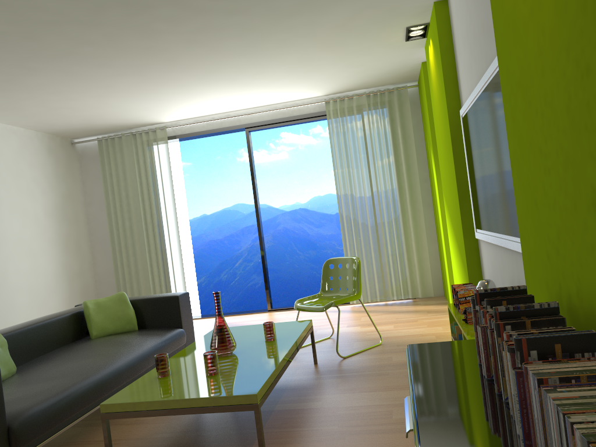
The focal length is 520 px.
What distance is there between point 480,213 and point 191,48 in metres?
2.60

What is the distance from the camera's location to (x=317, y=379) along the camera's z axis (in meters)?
3.63

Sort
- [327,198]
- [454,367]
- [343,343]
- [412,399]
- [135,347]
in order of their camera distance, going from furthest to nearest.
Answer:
[327,198]
[343,343]
[135,347]
[454,367]
[412,399]

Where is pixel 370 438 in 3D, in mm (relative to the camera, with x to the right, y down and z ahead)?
(361, 1073, 2574)

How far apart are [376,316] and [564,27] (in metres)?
4.49

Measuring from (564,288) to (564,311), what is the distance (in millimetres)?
83

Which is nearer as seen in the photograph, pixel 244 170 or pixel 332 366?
pixel 332 366

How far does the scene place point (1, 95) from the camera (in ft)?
15.7

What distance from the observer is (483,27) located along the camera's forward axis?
278cm

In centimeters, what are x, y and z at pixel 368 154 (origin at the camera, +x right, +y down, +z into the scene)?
(87, -85, 634)

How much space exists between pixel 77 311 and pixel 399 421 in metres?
2.87

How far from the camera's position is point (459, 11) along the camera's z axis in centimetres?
344

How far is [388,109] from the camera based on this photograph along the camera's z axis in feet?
20.6

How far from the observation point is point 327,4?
12.1 feet

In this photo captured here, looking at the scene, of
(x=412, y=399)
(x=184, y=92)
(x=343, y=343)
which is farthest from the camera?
(x=184, y=92)

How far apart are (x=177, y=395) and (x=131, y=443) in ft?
2.09

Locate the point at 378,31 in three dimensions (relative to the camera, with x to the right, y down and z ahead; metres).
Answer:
(0.68, -1.63, 4.37)

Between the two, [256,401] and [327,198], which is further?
[327,198]

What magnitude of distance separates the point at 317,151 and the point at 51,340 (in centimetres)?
958

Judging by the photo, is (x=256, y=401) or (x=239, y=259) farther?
(x=239, y=259)

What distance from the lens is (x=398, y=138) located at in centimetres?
629

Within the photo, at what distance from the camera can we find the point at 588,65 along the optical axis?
123 cm

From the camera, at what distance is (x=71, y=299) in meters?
6.62
